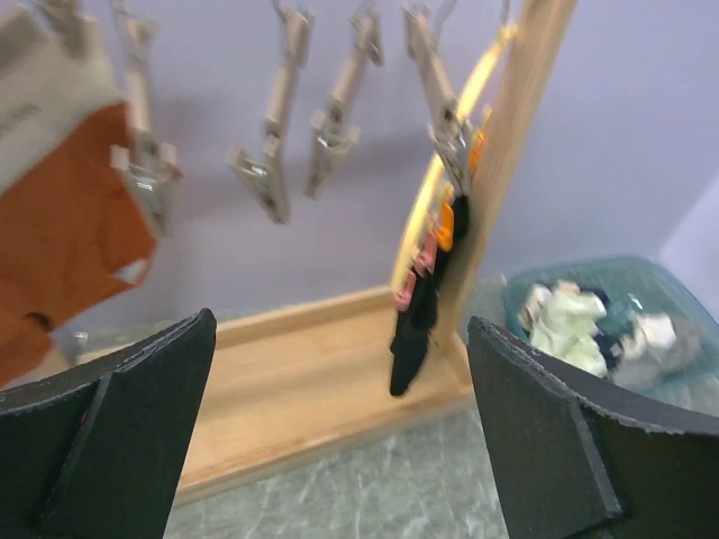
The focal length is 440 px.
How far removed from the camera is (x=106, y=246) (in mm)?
492

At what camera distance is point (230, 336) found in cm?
71.6

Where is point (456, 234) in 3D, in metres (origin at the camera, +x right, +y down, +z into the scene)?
(0.120, -0.046, 0.534)

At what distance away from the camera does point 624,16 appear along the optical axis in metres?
0.570

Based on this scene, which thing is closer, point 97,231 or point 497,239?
point 97,231

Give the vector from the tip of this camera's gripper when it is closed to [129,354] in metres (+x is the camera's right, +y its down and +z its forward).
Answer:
(-0.048, 0.002, -0.046)

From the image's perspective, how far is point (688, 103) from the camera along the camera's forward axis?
27.46 inches

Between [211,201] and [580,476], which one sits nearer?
[580,476]

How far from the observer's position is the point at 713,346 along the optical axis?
2.373ft

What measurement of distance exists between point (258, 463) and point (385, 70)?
52.7 centimetres

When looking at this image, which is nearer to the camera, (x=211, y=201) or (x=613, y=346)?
(x=211, y=201)

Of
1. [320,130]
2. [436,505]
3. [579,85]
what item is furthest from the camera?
[579,85]

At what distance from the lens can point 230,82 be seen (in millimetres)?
521

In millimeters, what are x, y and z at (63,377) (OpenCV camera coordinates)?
(-60, 22, 89)

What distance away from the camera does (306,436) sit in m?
0.588

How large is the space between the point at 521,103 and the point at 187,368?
418mm

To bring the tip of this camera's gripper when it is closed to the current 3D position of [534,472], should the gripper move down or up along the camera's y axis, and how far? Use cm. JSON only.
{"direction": "down", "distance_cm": 2.4}

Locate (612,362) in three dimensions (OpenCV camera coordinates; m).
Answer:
(0.431, 0.152, 0.737)

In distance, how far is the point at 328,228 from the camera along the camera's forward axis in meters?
0.712

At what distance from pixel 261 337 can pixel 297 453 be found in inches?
8.69

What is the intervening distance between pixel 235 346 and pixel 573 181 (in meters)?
0.645

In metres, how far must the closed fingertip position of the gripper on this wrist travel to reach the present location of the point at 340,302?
0.610

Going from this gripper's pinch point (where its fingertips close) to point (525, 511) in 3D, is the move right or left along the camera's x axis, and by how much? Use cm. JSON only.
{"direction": "right", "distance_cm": 4.3}

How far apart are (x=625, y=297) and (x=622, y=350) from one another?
129mm

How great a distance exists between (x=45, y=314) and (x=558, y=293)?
711 mm

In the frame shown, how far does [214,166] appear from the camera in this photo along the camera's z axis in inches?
23.23

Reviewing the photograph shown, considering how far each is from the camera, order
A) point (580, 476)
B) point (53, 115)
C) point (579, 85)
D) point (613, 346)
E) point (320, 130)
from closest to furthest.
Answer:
point (580, 476), point (320, 130), point (53, 115), point (579, 85), point (613, 346)
